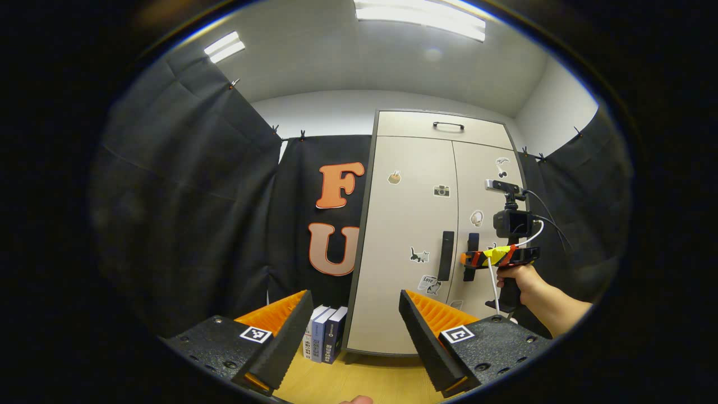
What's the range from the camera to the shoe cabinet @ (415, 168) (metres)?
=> The depth is 0.509 metres.
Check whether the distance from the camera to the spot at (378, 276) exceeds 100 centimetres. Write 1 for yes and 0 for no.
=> 0
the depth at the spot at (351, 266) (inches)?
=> 34.7 inches.
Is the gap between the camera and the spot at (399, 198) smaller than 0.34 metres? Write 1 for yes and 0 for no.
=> 0
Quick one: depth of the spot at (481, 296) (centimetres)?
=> The depth is 36.1 centimetres.
